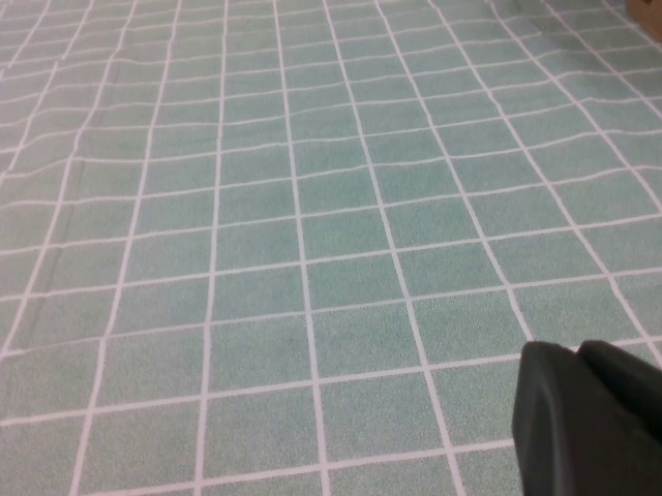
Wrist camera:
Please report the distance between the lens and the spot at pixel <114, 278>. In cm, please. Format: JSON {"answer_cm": 30.7}
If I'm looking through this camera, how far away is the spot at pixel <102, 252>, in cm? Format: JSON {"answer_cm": 32.2}
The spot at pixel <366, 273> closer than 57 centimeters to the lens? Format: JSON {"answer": true}
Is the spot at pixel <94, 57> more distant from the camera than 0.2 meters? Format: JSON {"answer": true}
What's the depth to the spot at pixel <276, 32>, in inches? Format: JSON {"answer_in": 20.2}
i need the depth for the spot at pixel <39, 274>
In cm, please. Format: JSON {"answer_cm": 31.2}
